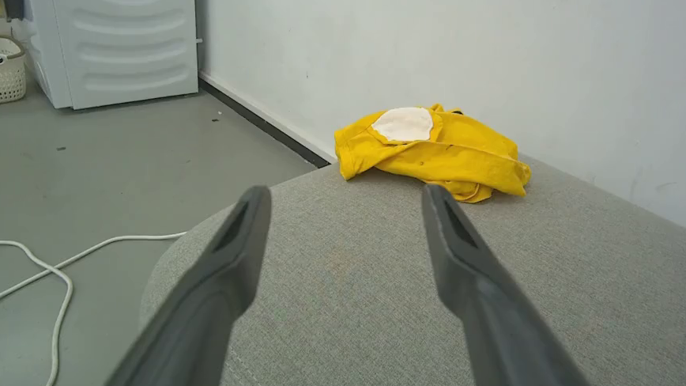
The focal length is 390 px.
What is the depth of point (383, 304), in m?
0.29
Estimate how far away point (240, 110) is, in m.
1.44
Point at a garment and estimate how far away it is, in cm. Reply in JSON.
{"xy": [431, 145], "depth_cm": 43.0}
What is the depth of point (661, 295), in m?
0.32
